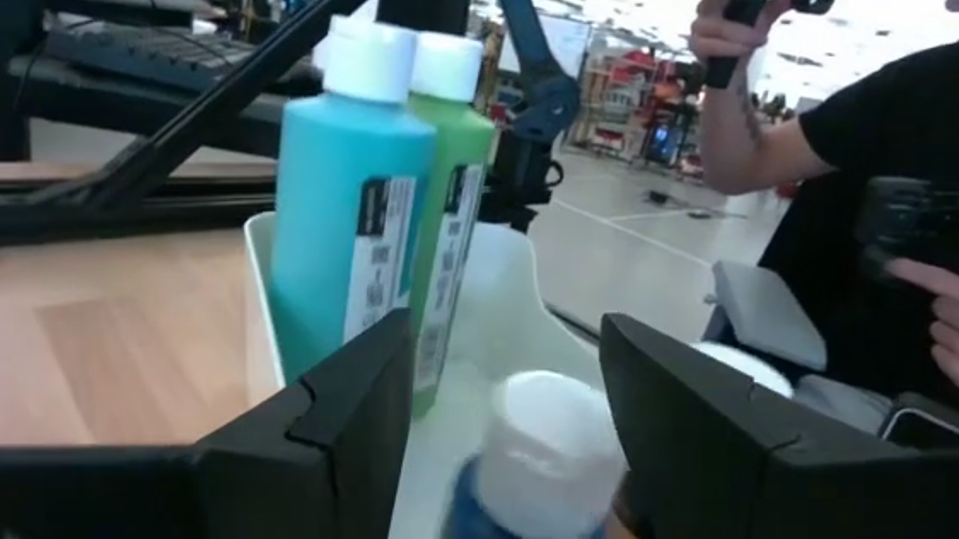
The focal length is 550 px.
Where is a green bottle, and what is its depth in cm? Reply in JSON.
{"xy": [447, 53], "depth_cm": 19.9}
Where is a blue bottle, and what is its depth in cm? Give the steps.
Pixel: (357, 145)
Edges: (276, 194), (419, 210)
Size in pixels = sqrt((419 - 276)**2 + (210 - 194)**2) = 144 px
Actual size ~ 4.4 cm
Depth = focal length * actual size / size in pixels = 550 * 4.4 / 144 = 16.8 cm
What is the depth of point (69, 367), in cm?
24.0
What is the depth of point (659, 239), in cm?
380.2
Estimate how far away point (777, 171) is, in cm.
79.1
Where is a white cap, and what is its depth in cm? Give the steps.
Pixel: (372, 46)
Edges: (327, 53), (411, 66)
Size in pixels = sqrt((411 - 327)**2 + (66 - 53)**2) = 85 px
Actual size ~ 2.5 cm
Depth = focal length * actual size / size in pixels = 550 * 2.5 / 85 = 16.2 cm
